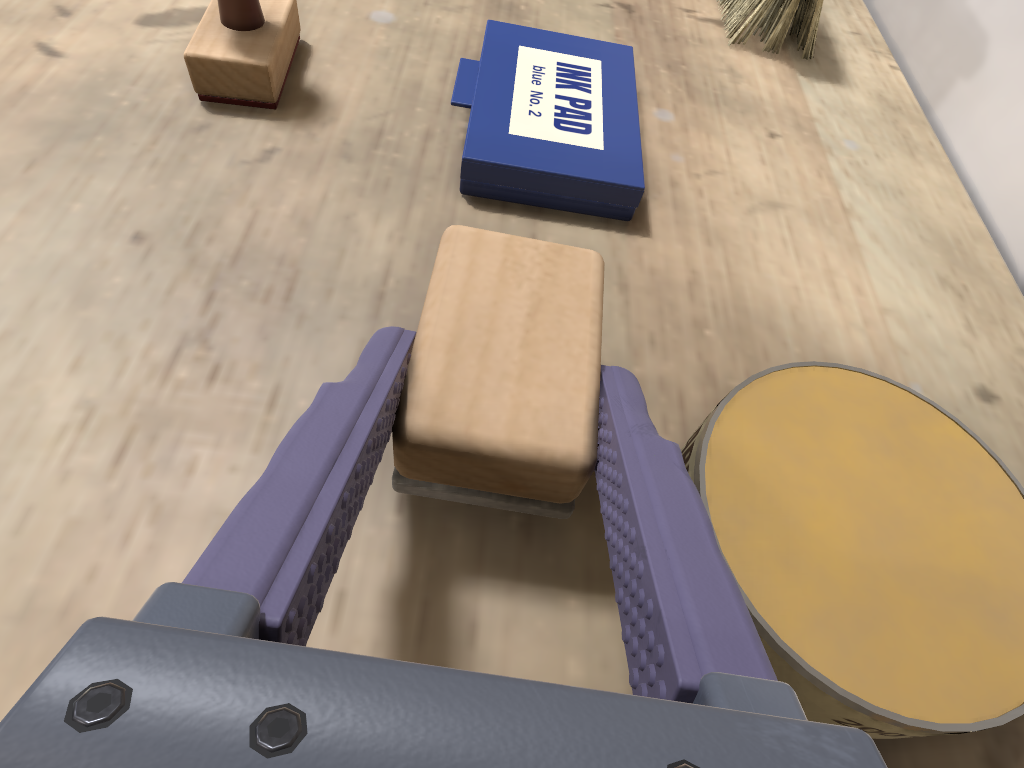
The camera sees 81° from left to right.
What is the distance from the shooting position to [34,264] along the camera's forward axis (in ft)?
0.654

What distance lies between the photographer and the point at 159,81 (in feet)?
0.853

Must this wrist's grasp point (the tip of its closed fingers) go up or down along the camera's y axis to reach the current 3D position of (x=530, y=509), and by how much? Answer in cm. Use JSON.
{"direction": "down", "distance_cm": 3.7}

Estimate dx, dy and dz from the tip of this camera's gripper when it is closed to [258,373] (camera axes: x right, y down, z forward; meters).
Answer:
(-0.078, -0.001, 0.021)

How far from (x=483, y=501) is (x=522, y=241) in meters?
0.076

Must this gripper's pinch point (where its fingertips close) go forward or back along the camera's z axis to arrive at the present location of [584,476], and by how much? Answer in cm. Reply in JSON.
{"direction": "back", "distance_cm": 2.6}

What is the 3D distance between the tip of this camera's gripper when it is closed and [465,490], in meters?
0.034

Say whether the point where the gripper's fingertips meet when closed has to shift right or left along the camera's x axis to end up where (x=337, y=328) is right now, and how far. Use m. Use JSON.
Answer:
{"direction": "left", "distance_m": 0.057}

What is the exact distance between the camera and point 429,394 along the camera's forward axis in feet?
0.467

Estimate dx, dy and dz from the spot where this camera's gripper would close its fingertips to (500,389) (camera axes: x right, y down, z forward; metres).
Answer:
(0.000, 0.004, -0.022)

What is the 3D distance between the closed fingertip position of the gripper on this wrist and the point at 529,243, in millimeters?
40

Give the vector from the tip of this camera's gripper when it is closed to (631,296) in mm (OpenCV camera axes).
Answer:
(49, -31, 63)

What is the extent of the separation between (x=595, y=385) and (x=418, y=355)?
0.045 metres

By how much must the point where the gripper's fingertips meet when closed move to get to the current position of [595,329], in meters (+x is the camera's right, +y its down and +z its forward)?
(0.025, -0.012, -0.007)

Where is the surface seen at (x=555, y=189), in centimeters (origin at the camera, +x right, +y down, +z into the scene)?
(1.8, -7.9, 24.2)

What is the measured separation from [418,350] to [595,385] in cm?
4.6

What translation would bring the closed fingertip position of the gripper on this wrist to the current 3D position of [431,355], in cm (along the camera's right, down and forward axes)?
(-1.8, -0.4, -2.0)

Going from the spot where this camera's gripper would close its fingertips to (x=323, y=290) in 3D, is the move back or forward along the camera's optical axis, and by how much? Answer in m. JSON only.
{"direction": "forward", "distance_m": 0.043}

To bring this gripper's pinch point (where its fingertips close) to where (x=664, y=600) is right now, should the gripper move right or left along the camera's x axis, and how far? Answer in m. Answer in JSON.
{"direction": "right", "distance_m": 0.025}

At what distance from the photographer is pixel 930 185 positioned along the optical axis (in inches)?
11.96
